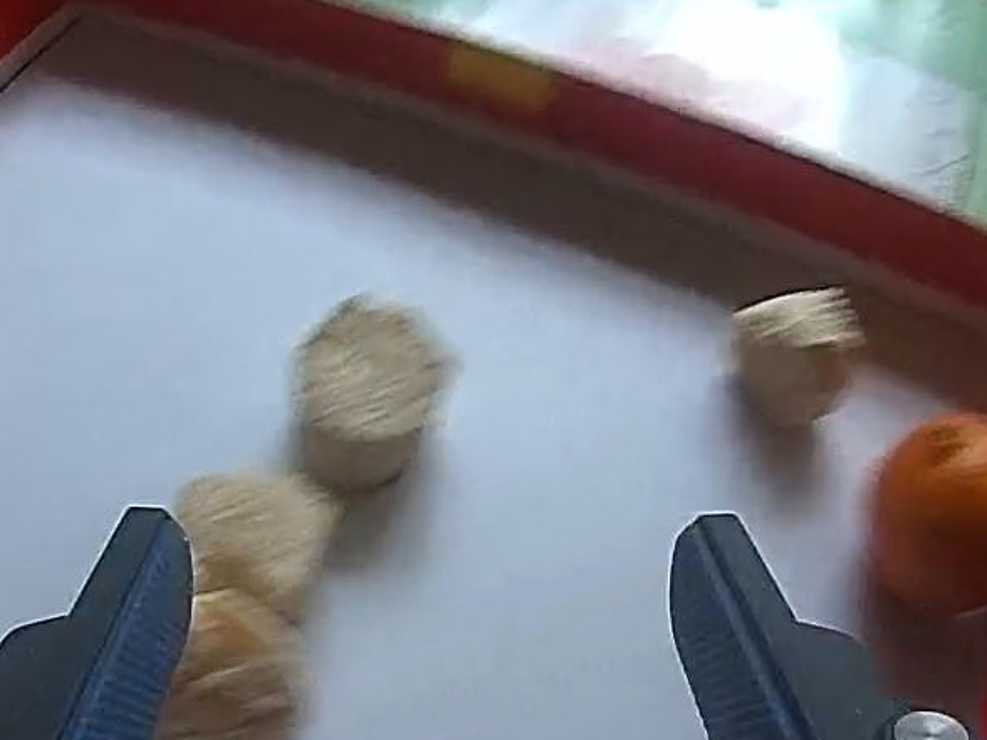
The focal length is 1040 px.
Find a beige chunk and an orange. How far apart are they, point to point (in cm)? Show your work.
Beige chunk: at (370, 364), depth ≈ 17.4 cm
Orange: at (966, 494), depth ≈ 15.2 cm
Offset in the image plane ≈ 10.0 cm
Depth offset = 17.4 - 15.2 = 2.2 cm
Total distance = sqrt(offset in the image plane^2 + depth offset^2) = sqrt(10.0^2 + 2.2^2) = 10.2 cm
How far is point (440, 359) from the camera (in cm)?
17.7
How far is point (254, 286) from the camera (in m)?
0.211
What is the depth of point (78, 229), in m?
0.220
